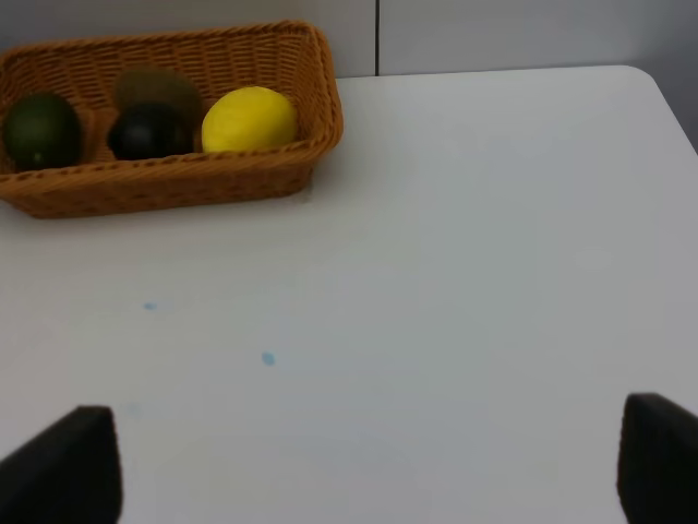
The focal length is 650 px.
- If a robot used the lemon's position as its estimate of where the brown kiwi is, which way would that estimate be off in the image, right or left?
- Right.
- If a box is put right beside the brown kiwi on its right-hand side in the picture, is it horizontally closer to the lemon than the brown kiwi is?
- Yes.
